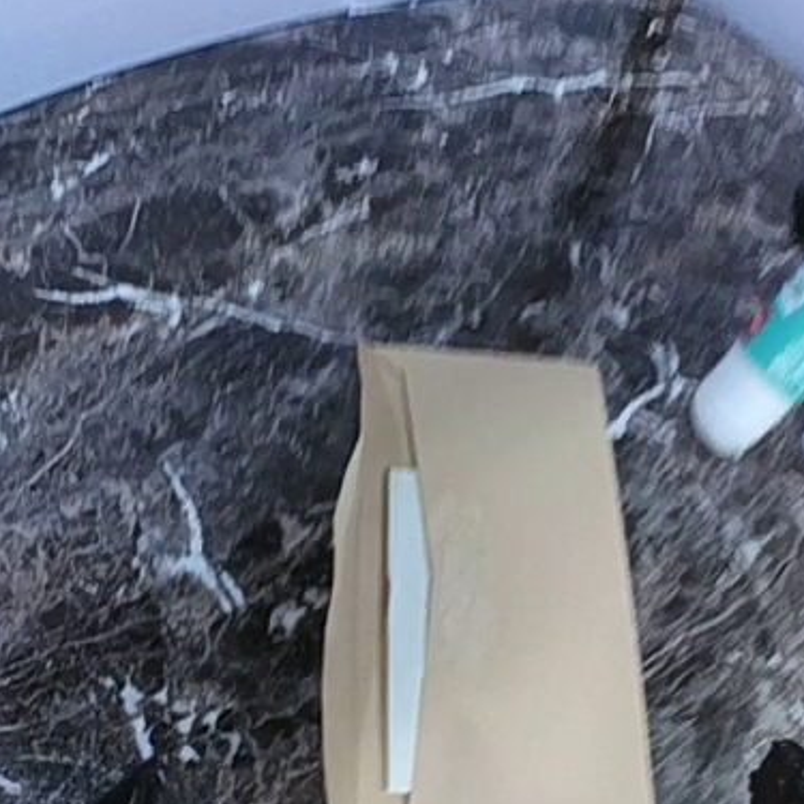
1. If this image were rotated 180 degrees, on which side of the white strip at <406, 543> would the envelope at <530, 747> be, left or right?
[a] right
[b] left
b
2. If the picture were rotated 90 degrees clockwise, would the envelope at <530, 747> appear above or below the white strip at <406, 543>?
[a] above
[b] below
b
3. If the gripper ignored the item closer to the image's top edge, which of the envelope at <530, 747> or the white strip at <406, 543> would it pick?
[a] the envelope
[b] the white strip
a
